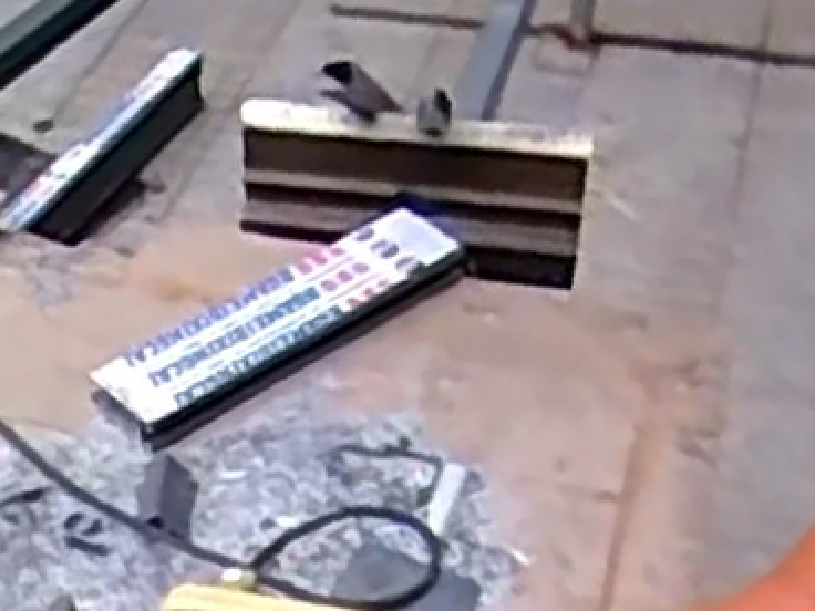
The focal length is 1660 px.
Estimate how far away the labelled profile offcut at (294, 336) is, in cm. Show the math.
Edges: (114, 413), (443, 230)
True size ~ 30.5 cm
Size in the image = sqrt((443 - 114)**2 + (413 - 230)**2) = 376 px
Depth = focal length * true size / size in the image = 1660 * 30.5 / 376 = 134.7 cm
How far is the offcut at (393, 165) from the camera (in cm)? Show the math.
Edges: (243, 169), (583, 211)
True size ~ 30.5 cm
Size in the image = sqrt((583 - 243)**2 + (211 - 169)**2) = 343 px
Depth = focal length * true size / size in the image = 1660 * 30.5 / 343 = 147.6 cm
